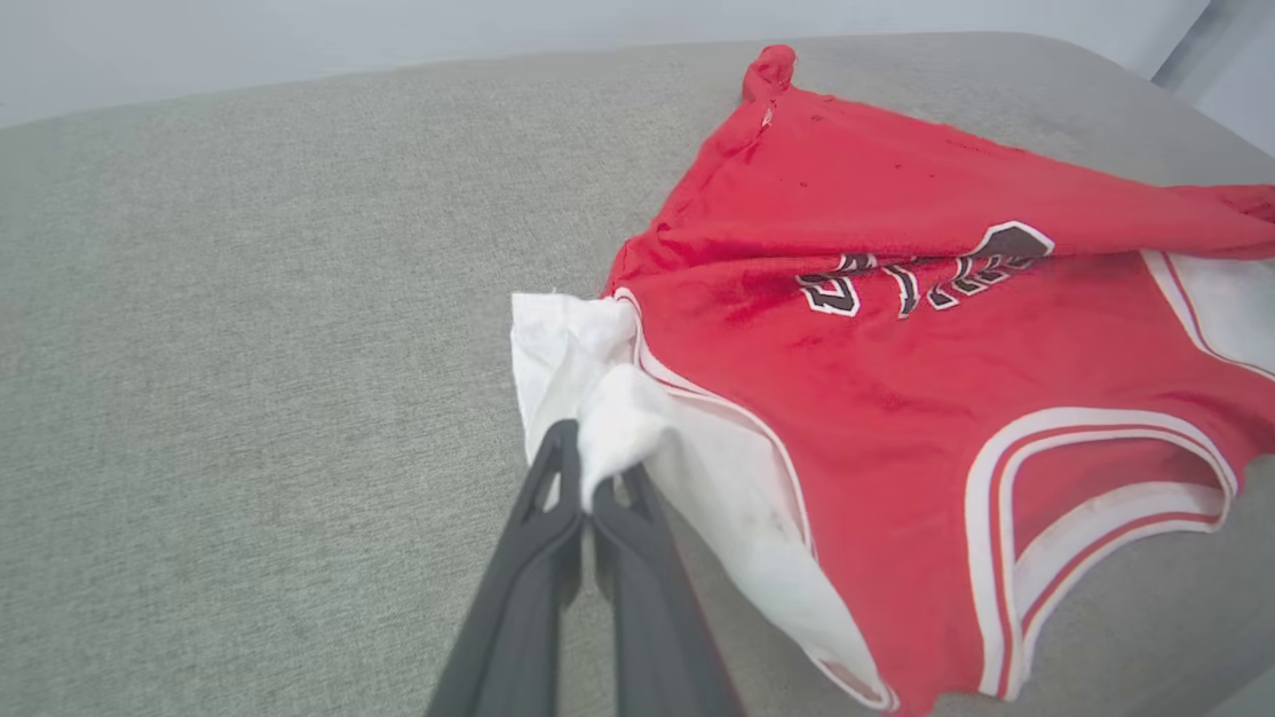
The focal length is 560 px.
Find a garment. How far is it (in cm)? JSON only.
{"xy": [989, 387], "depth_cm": 24.0}
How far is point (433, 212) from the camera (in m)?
0.280
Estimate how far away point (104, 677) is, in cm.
16.0
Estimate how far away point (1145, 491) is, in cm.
22.3
